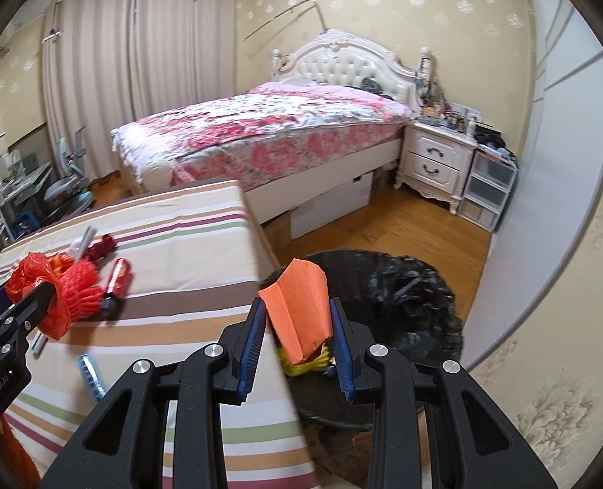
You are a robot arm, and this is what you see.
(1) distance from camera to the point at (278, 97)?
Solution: ~1.75 m
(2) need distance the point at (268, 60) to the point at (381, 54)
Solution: ~1.61 m
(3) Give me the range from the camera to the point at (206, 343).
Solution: ~0.18 m
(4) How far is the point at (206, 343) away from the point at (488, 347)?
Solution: ~0.58 m
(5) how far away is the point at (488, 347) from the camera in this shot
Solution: ~0.40 m
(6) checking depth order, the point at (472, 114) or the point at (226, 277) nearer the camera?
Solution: the point at (226, 277)
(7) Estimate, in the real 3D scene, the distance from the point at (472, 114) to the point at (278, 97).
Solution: ~1.60 m
